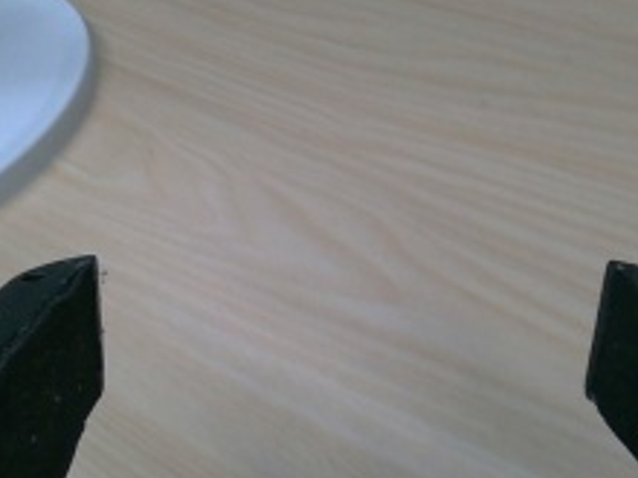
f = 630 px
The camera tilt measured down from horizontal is 50 deg.
